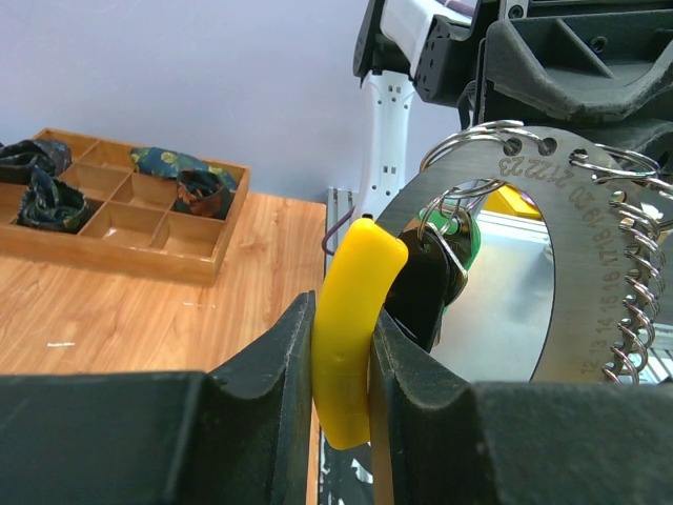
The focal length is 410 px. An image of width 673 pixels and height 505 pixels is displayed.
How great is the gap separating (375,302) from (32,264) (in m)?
0.59

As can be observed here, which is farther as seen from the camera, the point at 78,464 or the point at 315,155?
the point at 315,155

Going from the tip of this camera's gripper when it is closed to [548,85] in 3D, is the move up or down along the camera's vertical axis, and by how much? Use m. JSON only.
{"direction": "up", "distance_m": 0.071}

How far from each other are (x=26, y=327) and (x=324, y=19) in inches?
23.19

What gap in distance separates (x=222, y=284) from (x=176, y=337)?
106 millimetres

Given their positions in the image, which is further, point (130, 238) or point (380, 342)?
point (130, 238)

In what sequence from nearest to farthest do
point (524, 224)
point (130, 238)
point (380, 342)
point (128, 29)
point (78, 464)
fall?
1. point (78, 464)
2. point (380, 342)
3. point (130, 238)
4. point (128, 29)
5. point (524, 224)

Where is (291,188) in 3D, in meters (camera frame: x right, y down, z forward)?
(-0.103, -0.136, 0.829)

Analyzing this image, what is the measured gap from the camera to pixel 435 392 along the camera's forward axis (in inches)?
2.75

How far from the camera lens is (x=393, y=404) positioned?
0.245 feet

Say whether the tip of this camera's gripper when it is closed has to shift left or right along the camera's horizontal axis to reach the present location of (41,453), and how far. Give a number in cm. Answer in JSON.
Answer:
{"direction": "left", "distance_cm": 2.2}

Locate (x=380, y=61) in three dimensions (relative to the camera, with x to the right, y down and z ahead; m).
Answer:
(0.046, -0.240, 0.504)

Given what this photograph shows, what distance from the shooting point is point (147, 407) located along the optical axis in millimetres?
33

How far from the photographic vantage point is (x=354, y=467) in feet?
1.39

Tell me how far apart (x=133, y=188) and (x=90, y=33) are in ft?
0.83

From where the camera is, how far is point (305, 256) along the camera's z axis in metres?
0.66

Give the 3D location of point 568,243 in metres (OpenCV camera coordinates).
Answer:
(0.057, -0.003, 0.103)

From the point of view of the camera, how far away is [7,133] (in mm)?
742

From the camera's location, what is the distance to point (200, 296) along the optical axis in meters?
0.55

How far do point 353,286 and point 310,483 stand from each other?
37.1 cm

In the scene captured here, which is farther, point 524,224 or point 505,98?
point 524,224

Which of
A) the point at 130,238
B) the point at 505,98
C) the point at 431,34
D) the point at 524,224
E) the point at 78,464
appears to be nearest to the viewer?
the point at 78,464

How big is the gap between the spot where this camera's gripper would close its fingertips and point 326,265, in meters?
0.50

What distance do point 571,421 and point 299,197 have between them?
0.83 metres

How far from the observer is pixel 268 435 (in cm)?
6.5

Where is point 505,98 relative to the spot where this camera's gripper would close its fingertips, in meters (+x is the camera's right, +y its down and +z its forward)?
(0.068, -0.084, 0.021)

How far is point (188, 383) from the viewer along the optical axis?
0.04m
